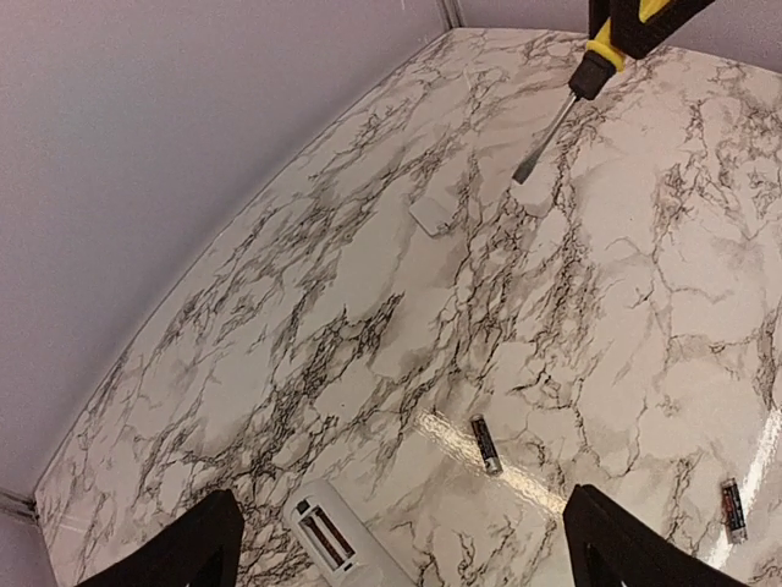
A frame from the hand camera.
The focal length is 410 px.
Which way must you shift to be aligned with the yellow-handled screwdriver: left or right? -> right
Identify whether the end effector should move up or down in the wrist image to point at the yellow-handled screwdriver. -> up
